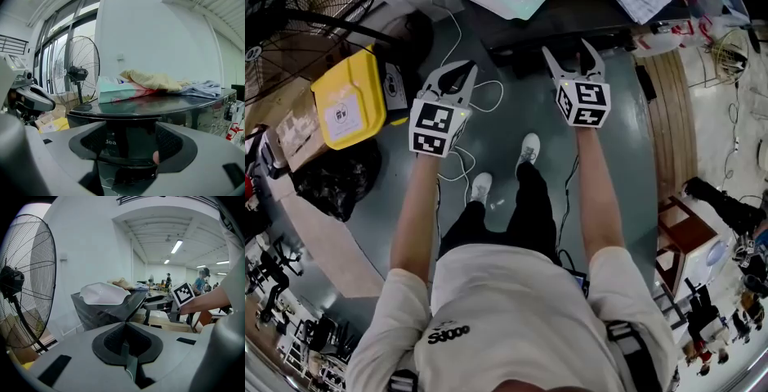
The dark glossy washing machine seen at (167, 104) has a depth from the camera of 11.1 cm.
The pale detergent bag seen at (118, 90) has a depth from the camera of 18.4 cm.
Pixel (169, 104) has a depth from the camera of 10.8 cm.
